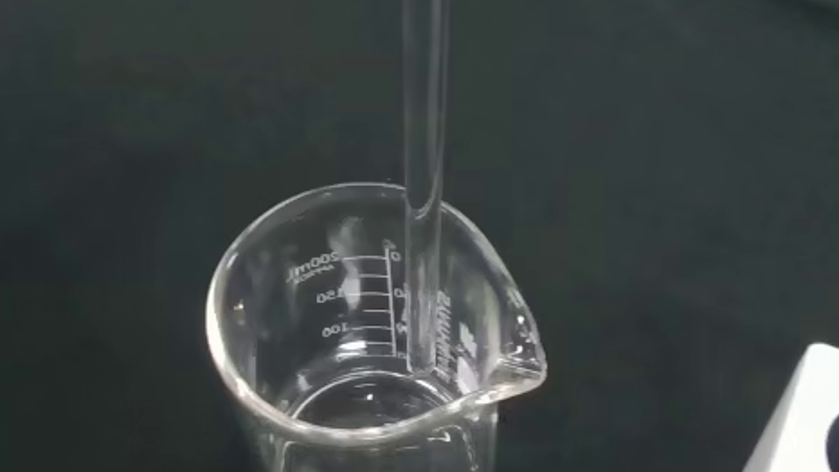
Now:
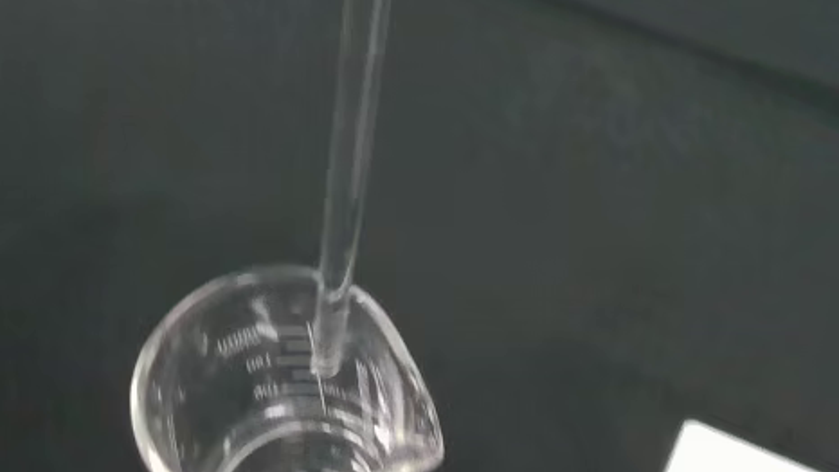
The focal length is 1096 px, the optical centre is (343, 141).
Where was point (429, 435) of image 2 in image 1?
[529, 354]
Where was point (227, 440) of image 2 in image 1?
[300, 377]
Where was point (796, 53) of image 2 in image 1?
out of view
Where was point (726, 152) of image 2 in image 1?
[804, 95]
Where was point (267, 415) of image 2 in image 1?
[337, 358]
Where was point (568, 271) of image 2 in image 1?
[643, 215]
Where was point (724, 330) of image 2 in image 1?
[814, 274]
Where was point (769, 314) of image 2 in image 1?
out of view
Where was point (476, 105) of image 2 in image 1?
[536, 51]
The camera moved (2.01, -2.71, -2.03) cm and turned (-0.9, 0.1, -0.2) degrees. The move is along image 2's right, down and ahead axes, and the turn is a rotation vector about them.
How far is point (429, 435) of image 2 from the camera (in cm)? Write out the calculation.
Same point in image 1: (529, 354)
Lens distortion: small
Corrected for the turn = (529, 354) rotated by (0.9, -0.1, 0.2) degrees = (526, 337)
Disparity in y = 337 - 435 = -98 px
Pixels from centre = 337 - 141 = 196 px
Depth = (focal length * move down - pixels from centre * move ahead) / disparity = (1096 * (-2.71) - 196 * (-2.03)) / (-98) = (-2970.16 - (-397.88)) / (-98) = -2572.28 / (-98) = 26.2 cm
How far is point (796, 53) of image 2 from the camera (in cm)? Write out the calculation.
Same point in image 1: out of view, so can't triangulate
Depth by eye ≈ 45.5 cm
